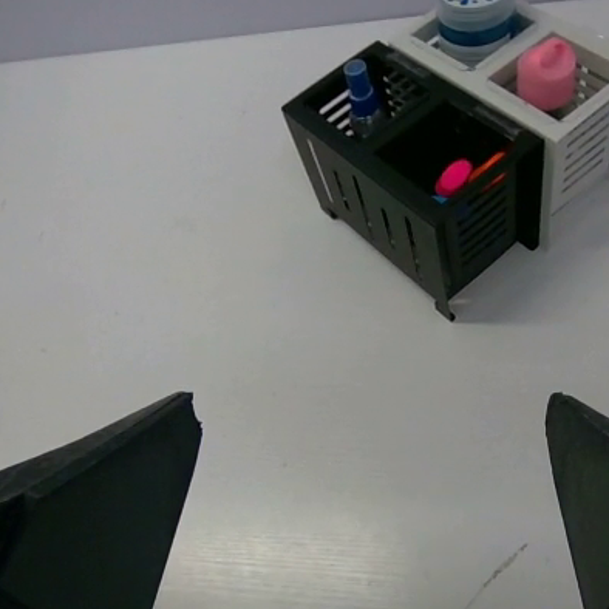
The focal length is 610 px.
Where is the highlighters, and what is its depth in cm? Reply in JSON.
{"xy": [458, 173], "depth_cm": 42.8}
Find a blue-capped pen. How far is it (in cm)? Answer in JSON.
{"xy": [362, 88], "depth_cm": 47.3}
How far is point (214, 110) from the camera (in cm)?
70.6
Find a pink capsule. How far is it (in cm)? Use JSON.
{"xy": [549, 74], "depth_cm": 43.0}
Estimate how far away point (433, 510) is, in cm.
44.5
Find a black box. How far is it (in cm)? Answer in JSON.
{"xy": [381, 218], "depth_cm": 48.0}
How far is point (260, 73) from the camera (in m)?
0.727
